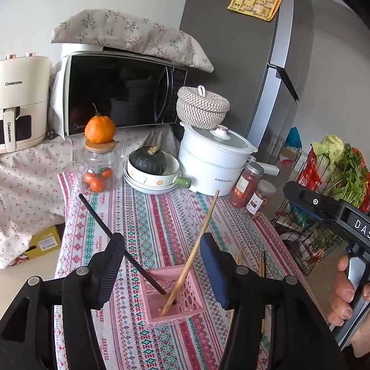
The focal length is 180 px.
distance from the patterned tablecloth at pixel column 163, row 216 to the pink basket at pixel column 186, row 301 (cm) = 23.7
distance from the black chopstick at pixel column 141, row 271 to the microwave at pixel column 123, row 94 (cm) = 51.3
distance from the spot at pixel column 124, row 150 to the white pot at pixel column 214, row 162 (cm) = 37.0
